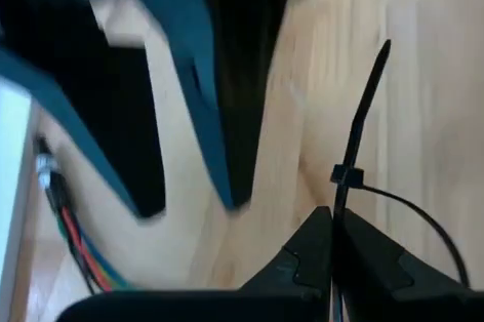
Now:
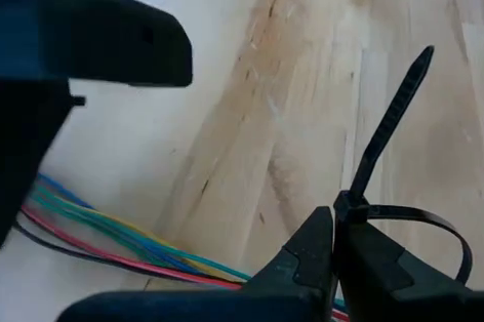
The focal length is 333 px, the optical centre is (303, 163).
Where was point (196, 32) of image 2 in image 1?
hidden
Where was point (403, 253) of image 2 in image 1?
on the gripper
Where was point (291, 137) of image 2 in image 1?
[319, 126]
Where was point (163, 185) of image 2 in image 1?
[199, 197]
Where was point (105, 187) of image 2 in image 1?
hidden
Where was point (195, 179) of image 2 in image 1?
hidden
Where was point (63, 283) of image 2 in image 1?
hidden
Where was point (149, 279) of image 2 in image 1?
hidden
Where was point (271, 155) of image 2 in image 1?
[300, 151]
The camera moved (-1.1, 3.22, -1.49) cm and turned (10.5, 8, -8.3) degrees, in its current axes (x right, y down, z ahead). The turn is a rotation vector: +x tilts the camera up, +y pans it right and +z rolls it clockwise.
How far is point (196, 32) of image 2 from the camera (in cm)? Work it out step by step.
Match in image 1: hidden, so can't triangulate
Depth by eye: about 28.9 cm
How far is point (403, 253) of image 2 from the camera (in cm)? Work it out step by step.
Match in image 1: it moves with the camera, so can't triangulate
Depth by eye: about 7.2 cm
